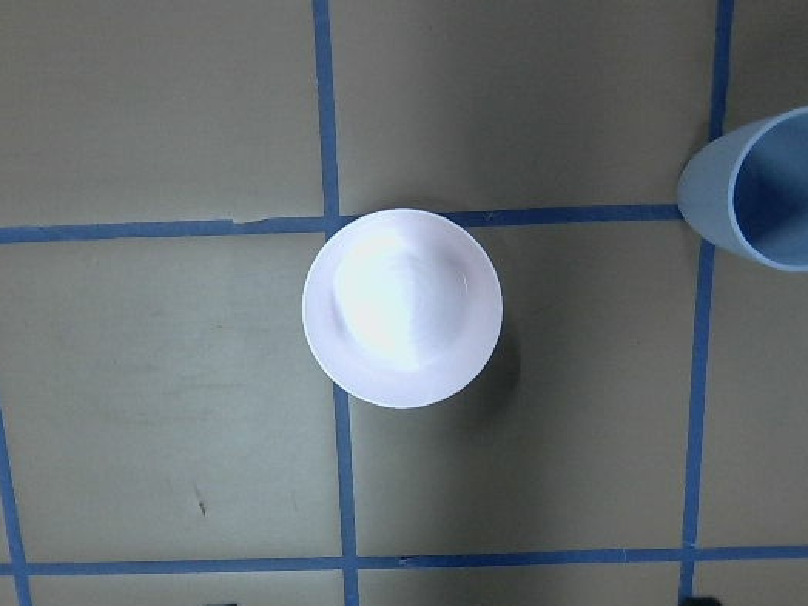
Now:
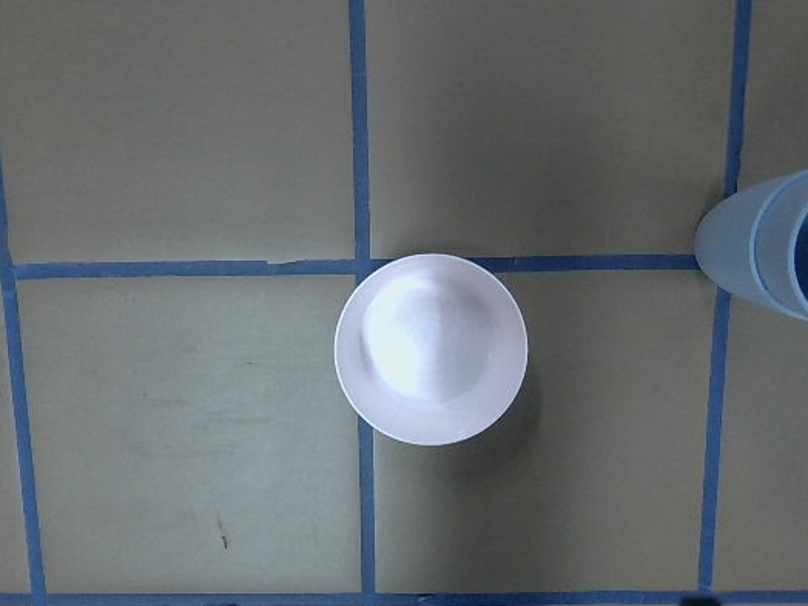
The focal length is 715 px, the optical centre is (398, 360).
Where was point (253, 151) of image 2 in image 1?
[214, 105]
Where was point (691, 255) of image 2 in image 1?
[674, 204]
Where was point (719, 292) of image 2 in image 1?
[703, 242]
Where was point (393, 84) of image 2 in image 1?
[358, 28]
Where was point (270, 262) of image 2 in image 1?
[236, 221]
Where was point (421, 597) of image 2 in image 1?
[402, 559]
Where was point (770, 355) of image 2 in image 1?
[756, 307]
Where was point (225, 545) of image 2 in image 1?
[203, 511]
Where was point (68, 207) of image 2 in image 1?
[24, 168]
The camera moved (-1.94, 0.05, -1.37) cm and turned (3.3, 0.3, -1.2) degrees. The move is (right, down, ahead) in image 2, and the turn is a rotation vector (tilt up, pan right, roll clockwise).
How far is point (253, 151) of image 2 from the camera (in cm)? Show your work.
Match in image 1: (214, 105)
Lens distortion: small
Without the rotation = (214, 105) rotated by (-3.3, -0.3, 1.2) degrees = (218, 146)
Parallax in x = 218 − 253 = -35 px
Pixels from centre = 218 − 398 = -180 px
Depth = (focal length × move right − pixels from centre × move ahead) / parallax = (715 × (-1.94) − (-180) × (-1.37)) / (-35) = (-1387.1 − 246.6) / (-35) = -1633.7 / (-35) = 46.7 cm
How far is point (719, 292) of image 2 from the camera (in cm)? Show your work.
Match in image 1: (703, 242)
Lens distortion: small
Without the rotation = (703, 242) rotated by (-3.3, -0.3, 1.2) degrees = (698, 290)
Parallax in x = 698 − 719 = -21 px
Pixels from centre = 698 − 398 = 300 px
Depth = (focal length × move right − pixels from centre × move ahead) / parallax = (715 × (-1.94) − 300 × (-1.37)) / (-21) = (-1387.1 − (-411)) / (-21) = -976.1 / (-21) = 46.5 cm
